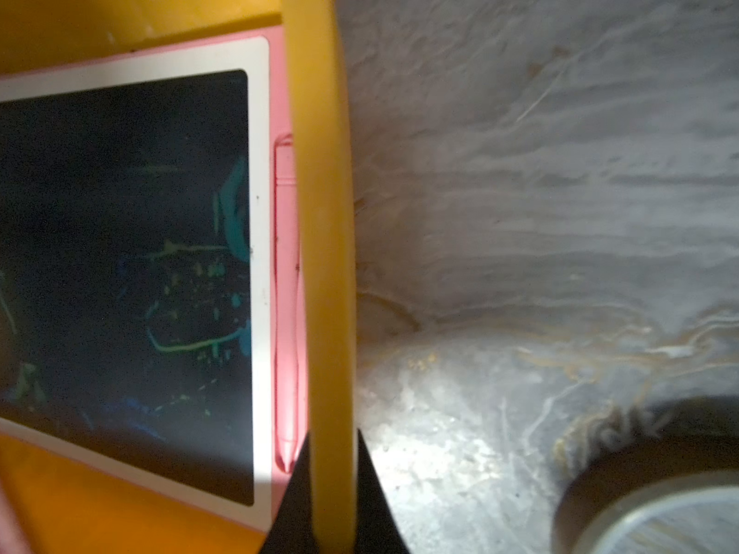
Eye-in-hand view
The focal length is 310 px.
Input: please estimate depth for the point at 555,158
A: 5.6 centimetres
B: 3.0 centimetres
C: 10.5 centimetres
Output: C
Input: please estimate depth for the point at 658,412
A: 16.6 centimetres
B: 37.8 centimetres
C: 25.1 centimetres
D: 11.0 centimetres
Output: D
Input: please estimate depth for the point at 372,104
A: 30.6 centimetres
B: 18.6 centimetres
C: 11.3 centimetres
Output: C
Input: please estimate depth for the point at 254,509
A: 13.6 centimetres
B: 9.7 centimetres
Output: A
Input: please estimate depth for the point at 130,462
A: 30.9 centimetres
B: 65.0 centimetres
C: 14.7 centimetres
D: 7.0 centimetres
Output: C
